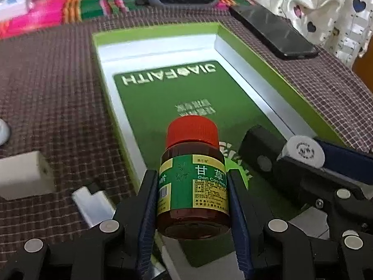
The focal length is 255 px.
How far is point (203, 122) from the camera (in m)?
0.120
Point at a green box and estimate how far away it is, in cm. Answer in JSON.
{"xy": [233, 46], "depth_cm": 26.6}
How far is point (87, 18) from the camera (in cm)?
33.5
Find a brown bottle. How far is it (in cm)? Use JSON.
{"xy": [193, 182], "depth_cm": 9.6}
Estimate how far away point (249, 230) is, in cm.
7.6
